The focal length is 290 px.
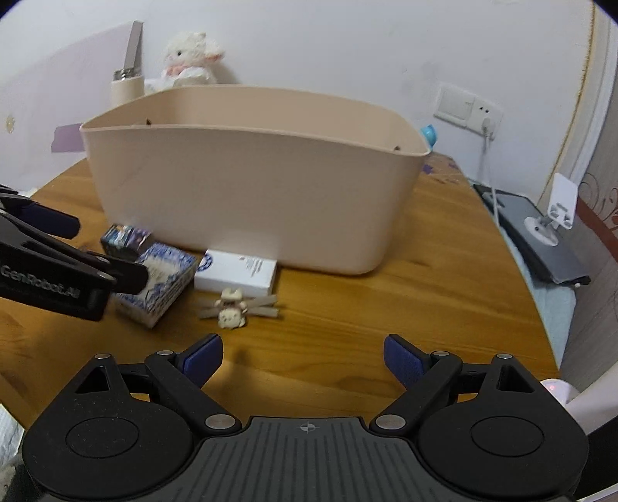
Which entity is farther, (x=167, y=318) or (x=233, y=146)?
(x=167, y=318)

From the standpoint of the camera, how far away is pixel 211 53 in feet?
1.51

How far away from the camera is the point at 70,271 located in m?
0.09

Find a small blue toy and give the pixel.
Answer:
[428, 135]

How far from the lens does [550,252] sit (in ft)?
1.42

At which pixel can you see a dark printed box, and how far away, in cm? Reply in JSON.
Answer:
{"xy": [124, 238], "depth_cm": 21.0}

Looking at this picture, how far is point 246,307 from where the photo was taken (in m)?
0.19

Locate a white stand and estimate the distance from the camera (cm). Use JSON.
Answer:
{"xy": [548, 232], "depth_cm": 47.4}

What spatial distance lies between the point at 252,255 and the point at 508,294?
0.27 m

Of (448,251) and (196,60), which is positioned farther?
(196,60)

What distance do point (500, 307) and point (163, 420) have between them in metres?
0.29

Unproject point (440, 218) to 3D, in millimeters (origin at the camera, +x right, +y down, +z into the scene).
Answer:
(175, -69, 352)

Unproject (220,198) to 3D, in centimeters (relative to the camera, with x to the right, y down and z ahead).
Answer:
(-6.1, -5.0, 18.7)

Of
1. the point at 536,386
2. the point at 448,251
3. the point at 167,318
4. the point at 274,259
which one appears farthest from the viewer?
the point at 448,251

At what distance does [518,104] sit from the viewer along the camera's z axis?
0.47 m

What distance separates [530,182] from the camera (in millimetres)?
592

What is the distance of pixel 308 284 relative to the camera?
232mm

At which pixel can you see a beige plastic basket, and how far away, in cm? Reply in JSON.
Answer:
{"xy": [255, 193], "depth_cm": 18.1}

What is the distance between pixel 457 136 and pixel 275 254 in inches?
23.96

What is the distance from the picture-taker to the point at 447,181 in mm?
467

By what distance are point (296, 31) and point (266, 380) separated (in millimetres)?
675

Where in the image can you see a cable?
(486, 149)

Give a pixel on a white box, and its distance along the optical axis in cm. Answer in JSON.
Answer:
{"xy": [235, 275], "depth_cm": 20.7}
